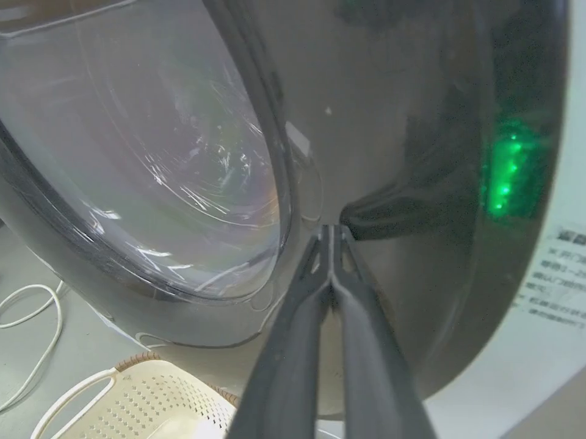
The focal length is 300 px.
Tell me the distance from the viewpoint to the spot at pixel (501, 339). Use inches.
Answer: About 5.4 inches
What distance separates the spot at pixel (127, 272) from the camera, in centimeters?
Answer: About 31.4 centimeters
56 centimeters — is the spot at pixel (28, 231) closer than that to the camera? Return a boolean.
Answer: True
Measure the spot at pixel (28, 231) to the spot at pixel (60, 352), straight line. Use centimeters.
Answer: About 45.5 centimeters
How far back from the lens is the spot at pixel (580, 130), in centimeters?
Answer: About 7.8 centimeters
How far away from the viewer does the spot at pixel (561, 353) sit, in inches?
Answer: About 4.9 inches
